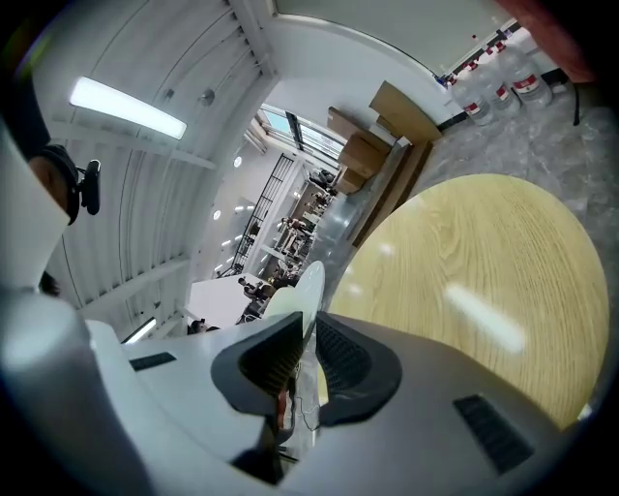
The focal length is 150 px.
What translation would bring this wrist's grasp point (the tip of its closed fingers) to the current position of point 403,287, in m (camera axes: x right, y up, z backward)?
(0.193, -0.032, -0.147)

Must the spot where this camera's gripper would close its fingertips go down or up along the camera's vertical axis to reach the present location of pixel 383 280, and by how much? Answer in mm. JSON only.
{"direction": "down", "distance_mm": 34}

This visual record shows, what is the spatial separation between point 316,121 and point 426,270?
3.686m

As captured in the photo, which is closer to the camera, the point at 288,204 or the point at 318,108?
the point at 318,108

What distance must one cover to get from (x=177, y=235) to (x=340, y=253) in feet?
9.699

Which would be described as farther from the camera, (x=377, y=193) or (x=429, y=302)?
(x=377, y=193)

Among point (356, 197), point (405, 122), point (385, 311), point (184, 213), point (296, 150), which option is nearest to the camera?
point (385, 311)

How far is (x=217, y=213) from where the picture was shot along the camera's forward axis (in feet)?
14.786

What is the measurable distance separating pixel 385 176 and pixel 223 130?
2700 mm

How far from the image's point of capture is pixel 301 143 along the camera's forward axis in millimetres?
4579

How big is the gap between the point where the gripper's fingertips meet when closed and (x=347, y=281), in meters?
0.407

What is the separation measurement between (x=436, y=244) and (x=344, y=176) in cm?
289.0

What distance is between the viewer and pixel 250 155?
4.431 m

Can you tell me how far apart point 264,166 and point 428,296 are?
5.485 metres

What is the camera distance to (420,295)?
20.9cm

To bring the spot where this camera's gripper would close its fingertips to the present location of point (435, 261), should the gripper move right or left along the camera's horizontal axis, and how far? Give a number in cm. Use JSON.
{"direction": "right", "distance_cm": 23.0}

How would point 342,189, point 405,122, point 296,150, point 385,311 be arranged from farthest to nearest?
point 296,150, point 342,189, point 405,122, point 385,311

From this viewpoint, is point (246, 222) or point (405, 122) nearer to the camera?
point (405, 122)

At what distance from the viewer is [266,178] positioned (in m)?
4.738

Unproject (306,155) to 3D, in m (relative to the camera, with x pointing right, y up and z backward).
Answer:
(-0.119, 3.101, -4.695)

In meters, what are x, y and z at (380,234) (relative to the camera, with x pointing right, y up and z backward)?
(0.222, 0.028, -0.431)

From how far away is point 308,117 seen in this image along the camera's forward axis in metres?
2.677

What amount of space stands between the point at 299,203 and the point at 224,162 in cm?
318.2

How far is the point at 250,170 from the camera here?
453.0 centimetres

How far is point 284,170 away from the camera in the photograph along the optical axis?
4.745 metres

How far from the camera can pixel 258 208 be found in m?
4.840

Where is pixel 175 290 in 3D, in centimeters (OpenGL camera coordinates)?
(-309.0, -107.0, -259.7)
